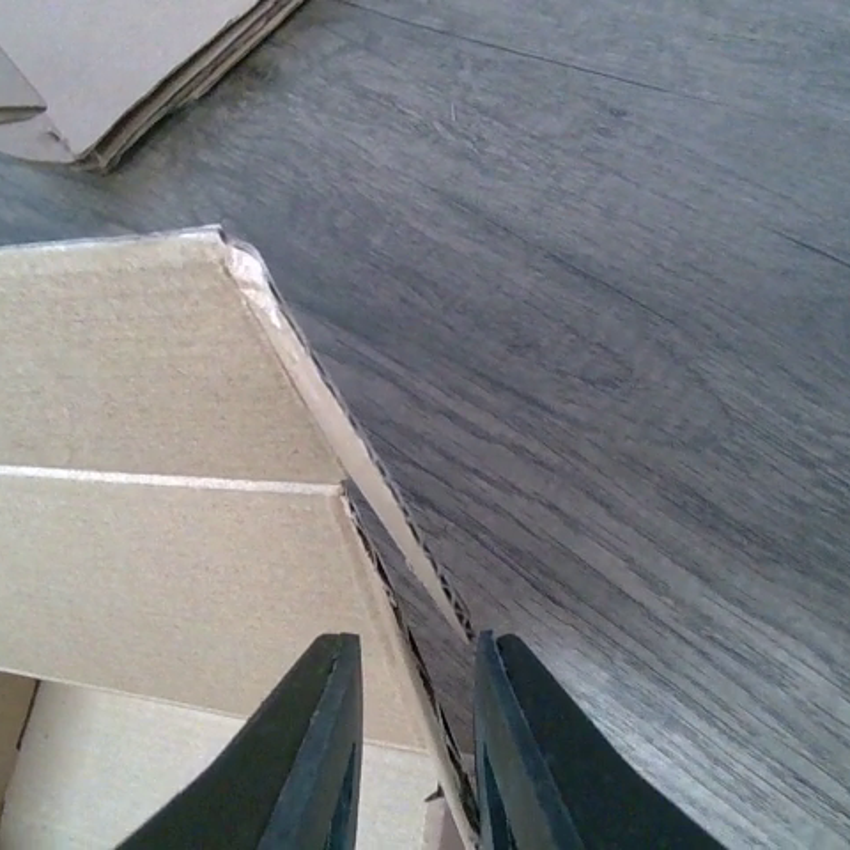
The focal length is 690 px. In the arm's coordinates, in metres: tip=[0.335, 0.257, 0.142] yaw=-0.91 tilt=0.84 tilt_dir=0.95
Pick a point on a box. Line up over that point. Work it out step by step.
Box: pixel (100, 441)
Where the gripper would land: (542, 679)
Offset right in the picture ~ -0.056 m
Offset up in the picture ~ 0.037 m
Picture right, in the arm's axes = (cos(yaw), sin(yaw)) = (cos(-0.91), sin(-0.91)) = (0.614, -0.790)
Picture up, in the arm's axes = (-sin(yaw), cos(yaw)) = (0.790, 0.614)
Move = offset right * picture right + offset up * picture up = -0.056 * (0.614, -0.790) + 0.037 * (0.790, 0.614) = (-0.005, 0.067) m
Goal = tip + move = (0.335, 0.257) + (-0.005, 0.067) = (0.330, 0.324) m
Distance to move = sqrt((-0.005)**2 + 0.067**2) = 0.067 m
Lined up before moving (within 0.02 m)? 0.067 >= 0.02, so no
